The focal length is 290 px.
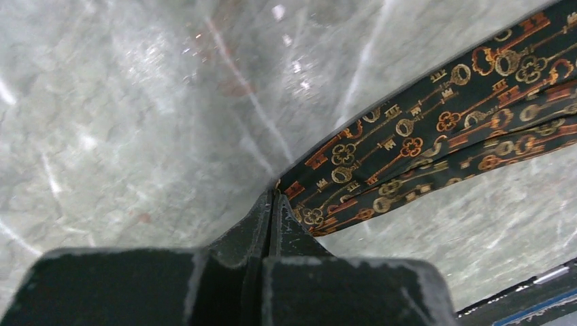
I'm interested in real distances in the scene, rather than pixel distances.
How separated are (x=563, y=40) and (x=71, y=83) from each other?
0.646 feet

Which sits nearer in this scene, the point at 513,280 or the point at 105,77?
the point at 105,77

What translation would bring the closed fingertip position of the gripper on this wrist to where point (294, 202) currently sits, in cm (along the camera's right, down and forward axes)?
(1.0, 0.3, 0.8)

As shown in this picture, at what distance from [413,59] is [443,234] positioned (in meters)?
0.136

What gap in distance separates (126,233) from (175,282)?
14.6 cm

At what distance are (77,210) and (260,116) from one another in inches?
3.99

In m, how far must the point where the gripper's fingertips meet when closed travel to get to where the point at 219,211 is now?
0.032

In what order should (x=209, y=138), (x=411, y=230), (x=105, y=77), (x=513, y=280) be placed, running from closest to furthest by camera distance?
(x=105, y=77) < (x=209, y=138) < (x=411, y=230) < (x=513, y=280)

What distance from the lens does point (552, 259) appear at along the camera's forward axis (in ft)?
0.826

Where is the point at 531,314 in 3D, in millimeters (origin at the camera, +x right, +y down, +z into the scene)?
(263, 161, 313)

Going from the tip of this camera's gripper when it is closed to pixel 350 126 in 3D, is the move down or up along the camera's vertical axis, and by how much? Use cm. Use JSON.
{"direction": "up", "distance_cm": 3.5}

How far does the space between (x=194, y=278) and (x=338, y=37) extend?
10.3cm

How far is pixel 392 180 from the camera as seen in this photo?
15.6cm

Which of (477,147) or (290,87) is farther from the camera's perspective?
(477,147)

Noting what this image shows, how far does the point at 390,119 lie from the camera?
0.136 meters

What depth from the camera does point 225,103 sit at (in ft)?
0.393

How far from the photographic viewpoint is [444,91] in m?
0.130

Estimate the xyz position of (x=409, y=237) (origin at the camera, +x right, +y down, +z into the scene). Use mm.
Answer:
(82, 49, 198)

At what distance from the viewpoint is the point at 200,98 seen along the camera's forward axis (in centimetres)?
11.7

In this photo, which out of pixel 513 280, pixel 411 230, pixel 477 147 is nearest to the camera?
pixel 477 147

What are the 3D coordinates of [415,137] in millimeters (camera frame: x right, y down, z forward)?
(62, -13, 142)

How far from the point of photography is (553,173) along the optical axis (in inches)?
7.08

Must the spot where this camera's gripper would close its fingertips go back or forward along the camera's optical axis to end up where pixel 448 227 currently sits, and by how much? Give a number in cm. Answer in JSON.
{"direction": "forward", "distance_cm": 4.9}

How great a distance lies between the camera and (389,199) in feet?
0.539

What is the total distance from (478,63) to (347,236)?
0.117 meters

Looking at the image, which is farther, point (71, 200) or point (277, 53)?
point (71, 200)

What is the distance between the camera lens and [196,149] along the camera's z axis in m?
0.131
